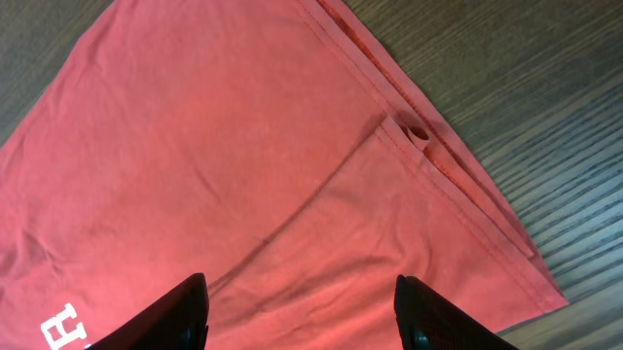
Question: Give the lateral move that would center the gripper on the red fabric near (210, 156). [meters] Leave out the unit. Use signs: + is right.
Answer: -0.079

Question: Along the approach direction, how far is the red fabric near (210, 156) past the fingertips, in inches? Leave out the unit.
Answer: 6.4

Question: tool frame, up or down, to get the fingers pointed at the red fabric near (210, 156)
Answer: down

